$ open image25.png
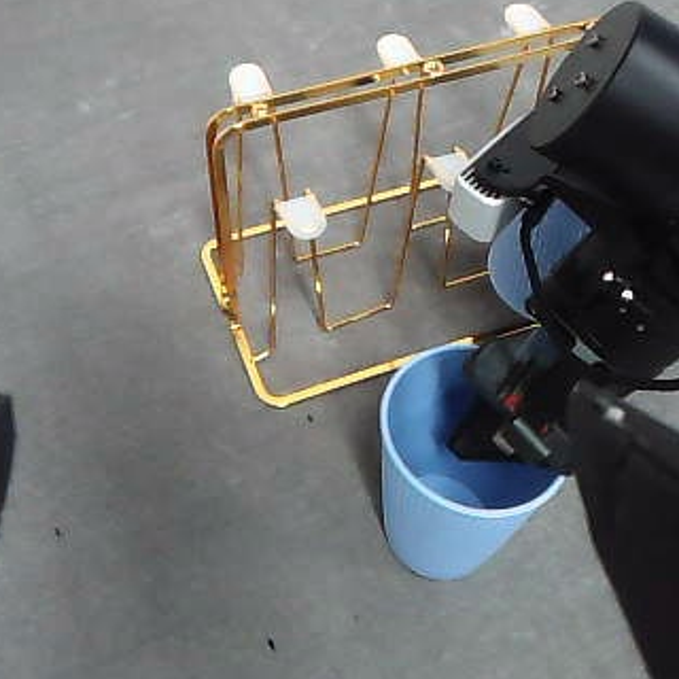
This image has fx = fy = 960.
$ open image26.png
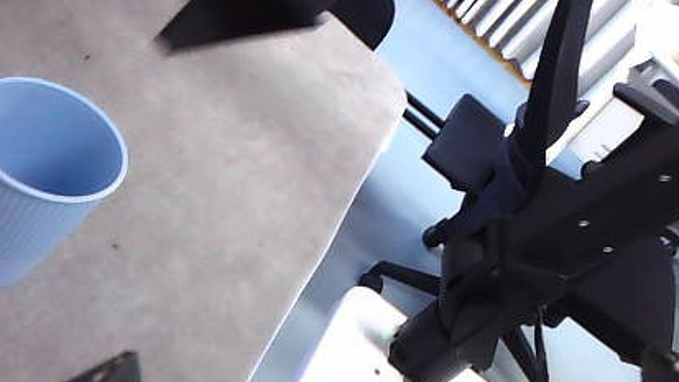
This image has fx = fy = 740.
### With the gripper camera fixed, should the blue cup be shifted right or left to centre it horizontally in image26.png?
right

